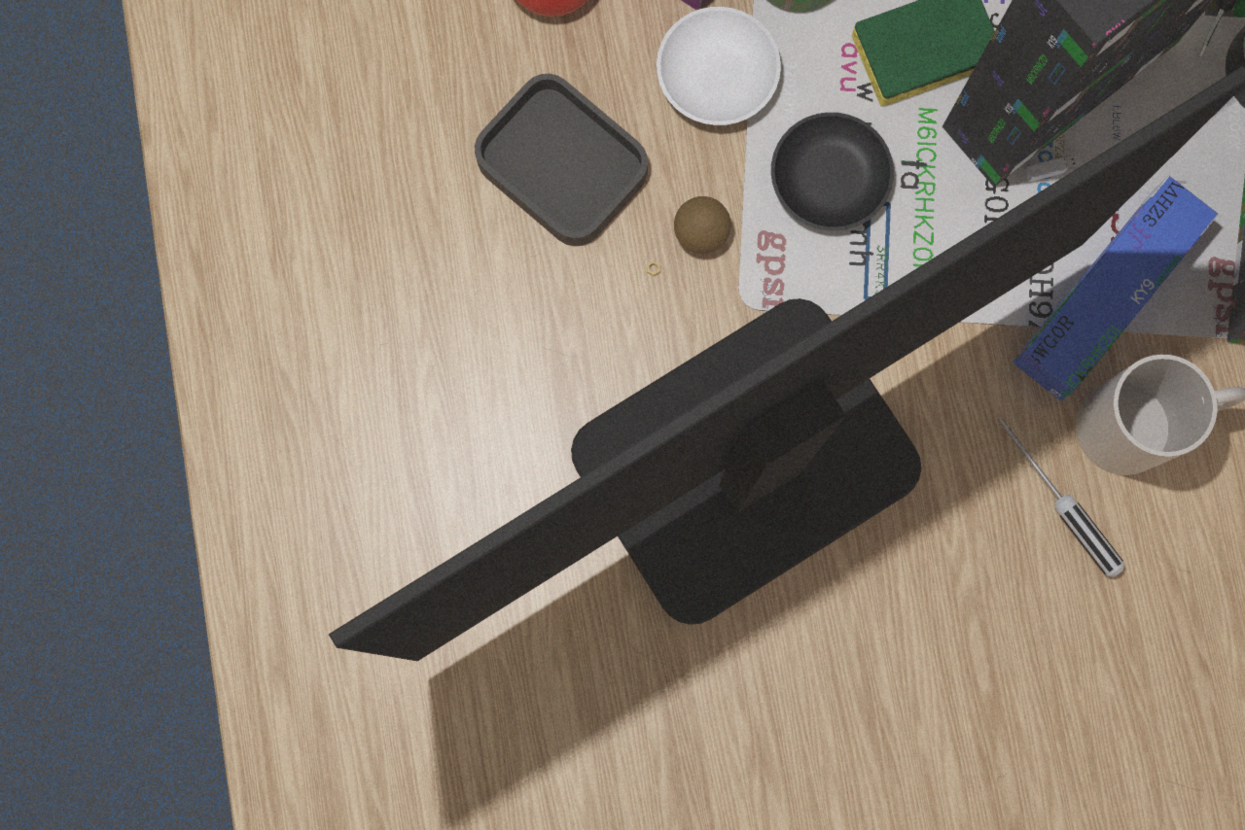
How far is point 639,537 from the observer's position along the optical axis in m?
1.271

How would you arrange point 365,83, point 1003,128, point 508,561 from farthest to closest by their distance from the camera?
1. point 365,83
2. point 1003,128
3. point 508,561

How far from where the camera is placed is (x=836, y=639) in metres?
1.271

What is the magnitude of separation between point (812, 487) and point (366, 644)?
0.459 m

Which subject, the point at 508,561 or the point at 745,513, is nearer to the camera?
the point at 508,561

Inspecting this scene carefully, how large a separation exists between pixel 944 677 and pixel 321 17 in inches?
27.07

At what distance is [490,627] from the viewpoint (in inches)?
50.14

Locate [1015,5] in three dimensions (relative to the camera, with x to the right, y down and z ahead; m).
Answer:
(0.245, -0.255, 1.088)

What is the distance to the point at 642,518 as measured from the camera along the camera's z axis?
3.883 ft

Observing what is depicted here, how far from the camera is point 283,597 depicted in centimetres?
127.7

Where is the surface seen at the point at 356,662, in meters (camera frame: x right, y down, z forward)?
(-0.193, 0.180, 1.270)

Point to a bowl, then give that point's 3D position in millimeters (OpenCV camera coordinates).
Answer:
(832, 171), at (159, -184, 1321)

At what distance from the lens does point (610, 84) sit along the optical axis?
1339mm

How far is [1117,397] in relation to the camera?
1195 mm

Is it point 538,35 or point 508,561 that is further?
point 538,35

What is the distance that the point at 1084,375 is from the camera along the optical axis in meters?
1.259

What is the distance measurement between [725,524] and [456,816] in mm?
285

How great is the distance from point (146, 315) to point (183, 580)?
0.319 metres
